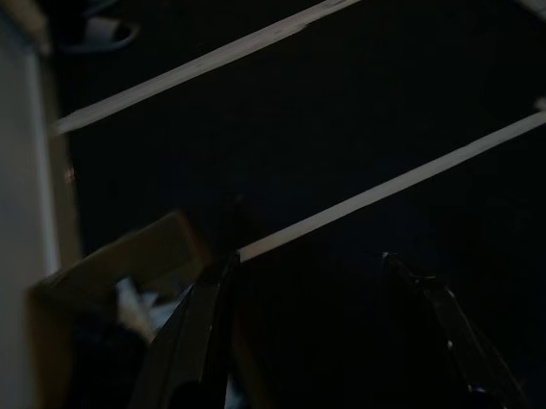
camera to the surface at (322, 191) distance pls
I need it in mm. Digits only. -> 809
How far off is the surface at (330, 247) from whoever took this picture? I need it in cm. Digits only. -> 74.9
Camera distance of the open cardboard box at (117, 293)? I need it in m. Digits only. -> 0.705
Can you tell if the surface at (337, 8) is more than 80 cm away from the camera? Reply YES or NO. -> YES
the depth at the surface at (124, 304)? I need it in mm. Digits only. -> 655
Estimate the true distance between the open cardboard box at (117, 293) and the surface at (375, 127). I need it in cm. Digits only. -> 61.6
